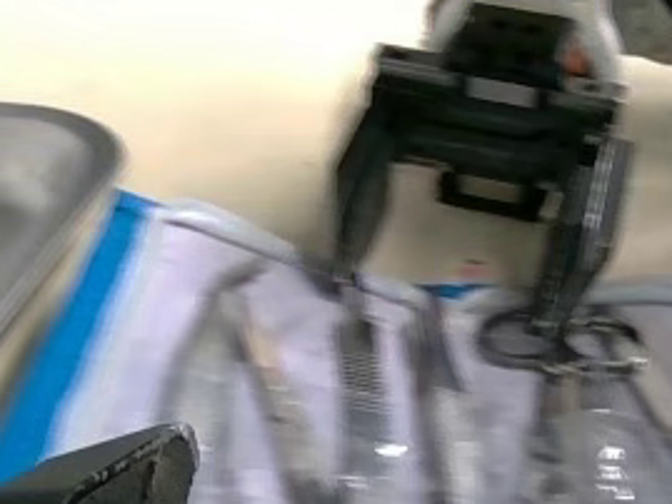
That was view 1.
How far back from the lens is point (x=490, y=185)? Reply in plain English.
Point (x=490, y=185) is at a depth of 32.2cm.

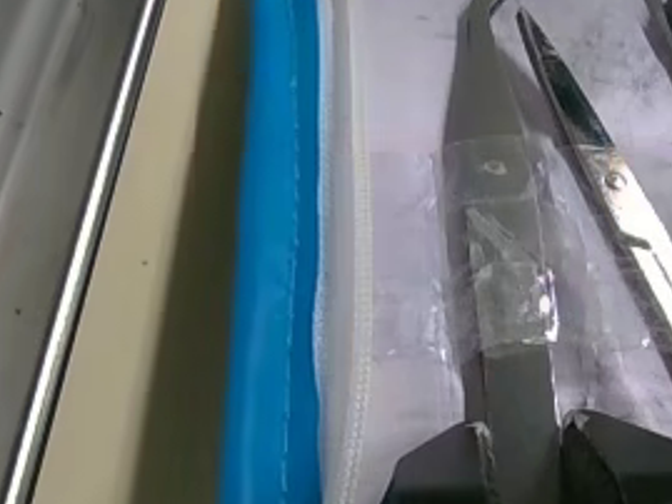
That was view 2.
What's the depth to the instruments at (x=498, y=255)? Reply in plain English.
The distance from the camera to the instruments at (x=498, y=255) is 12.5cm.

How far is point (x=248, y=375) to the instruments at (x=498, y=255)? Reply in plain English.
The segment joining point (x=248, y=375) and the instruments at (x=498, y=255) has a length of 3.5cm.

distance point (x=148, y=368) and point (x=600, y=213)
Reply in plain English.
The distance of point (x=148, y=368) from point (x=600, y=213) is about 6.3cm.

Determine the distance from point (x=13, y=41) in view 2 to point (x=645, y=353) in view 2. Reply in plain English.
The vector from point (x=13, y=41) in view 2 to point (x=645, y=353) in view 2 has a length of 11.9cm.

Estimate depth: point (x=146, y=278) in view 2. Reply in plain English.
Measured from the camera, point (x=146, y=278) in view 2 is 14.3cm away.

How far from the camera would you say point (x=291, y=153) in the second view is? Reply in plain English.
The distance between the lens and point (x=291, y=153) in the second view is 13.8cm.

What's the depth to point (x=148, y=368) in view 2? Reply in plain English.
The camera's distance to point (x=148, y=368) in view 2 comes out to 13.3cm.

